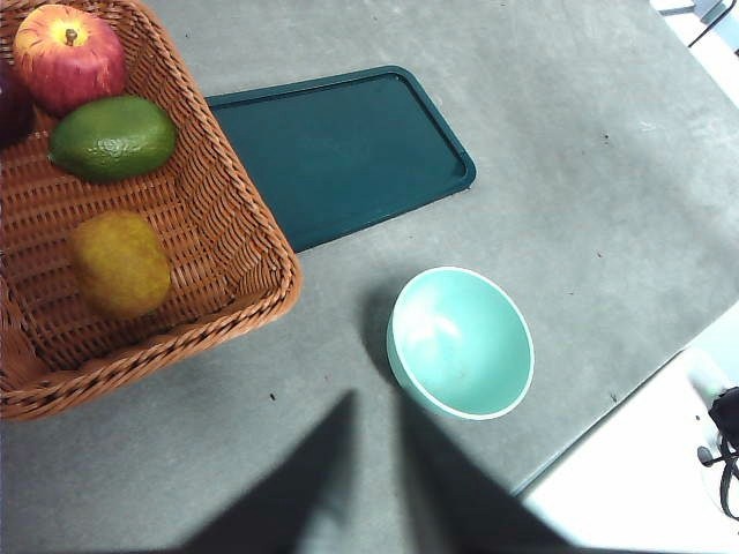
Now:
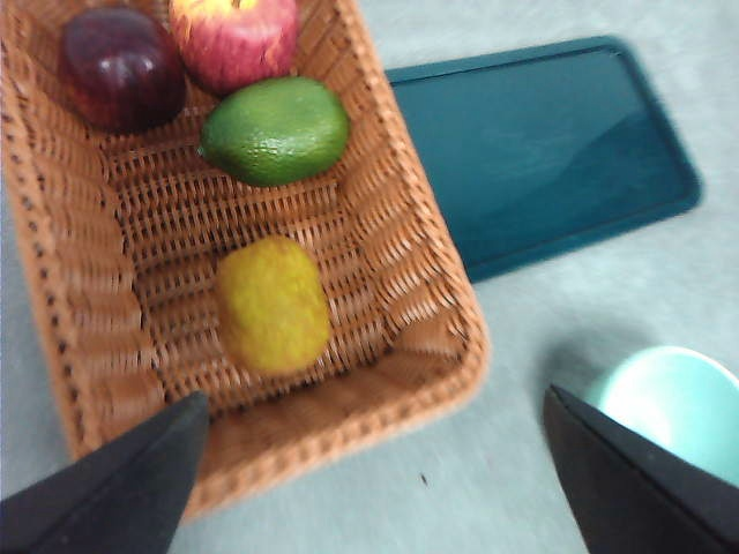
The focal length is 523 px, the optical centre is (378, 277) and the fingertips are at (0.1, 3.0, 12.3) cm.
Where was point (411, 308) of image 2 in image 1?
[243, 262]
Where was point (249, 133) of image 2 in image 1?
[88, 135]
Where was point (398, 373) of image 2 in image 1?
[235, 307]
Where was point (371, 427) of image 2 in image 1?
[207, 334]
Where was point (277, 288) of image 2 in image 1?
[120, 243]
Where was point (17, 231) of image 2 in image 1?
out of view
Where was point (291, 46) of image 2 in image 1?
[119, 73]
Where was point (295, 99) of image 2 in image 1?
[124, 109]
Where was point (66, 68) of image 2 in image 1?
out of view
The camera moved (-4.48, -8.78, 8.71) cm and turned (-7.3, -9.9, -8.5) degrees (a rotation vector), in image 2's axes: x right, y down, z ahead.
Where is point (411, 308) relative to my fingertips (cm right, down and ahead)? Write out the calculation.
In image 1: (243, 262)
Lens distortion: small
Without the rotation = (243, 262) rotated by (7.3, 9.9, 8.5) degrees = (343, 183)
Disparity in y = 183 - 308 = -125 px
Pixels from centre = 183 - 277 = -94 px
Depth = (focal length * move down - pixels from centre * move ahead) / disparity = (523 * (-8.78) - (-94) * 8.71) / (-125) = (-4591.94 - (-818.74)) / (-125) = -3773.2 / (-125) = 30.2 cm
Right of the camera = (x - centre x) * depth / focal length = (411 - 378) * 30.2 / 523 = 1.9 cm
Down from the camera = (y - centre y) * depth / focal length = (308 - 277) * 30.2 / 523 = 1.8 cm
Offset = (right, down, depth) - fingertips = (1.9, 1.8, 30.2) - (0.1, 3.0, 12.3) = (1.8, -1.2, 17.9) cm
Would the fingertips close on that exact spot? no
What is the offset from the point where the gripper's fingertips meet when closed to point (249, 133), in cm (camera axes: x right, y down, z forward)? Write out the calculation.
In image 1: (88, 135)
Lens distortion: small
Without the rotation = (88, 135) rotated by (7.3, 9.9, 8.5) degrees = (214, 40)
Disparity in y = 40 - 133 = -93 px
Pixels from centre = 40 - 277 = -237 px
Depth = (focal length * move down - pixels from centre * move ahead) / disparity = (523 * (-8.78) - (-237) * 8.71) / (-93) = (-4591.94 - (-2064.27)) / (-93) = -2527.67 / (-93) = 27.2 cm
Right of the camera = (x - centre x) * depth / focal length = (249 - 378) * 27.2 / 523 = -6.7 cm
Down from the camera = (y - centre y) * depth / focal length = (133 - 277) * 27.2 / 523 = -7.5 cm
Offset = (right, down, depth) - fingertips = (-6.7, -7.5, 27.2) - (0.1, 3.0, 12.3) = (-6.8, -10.5, 14.9) cm
Would the fingertips close on that exact spot? no
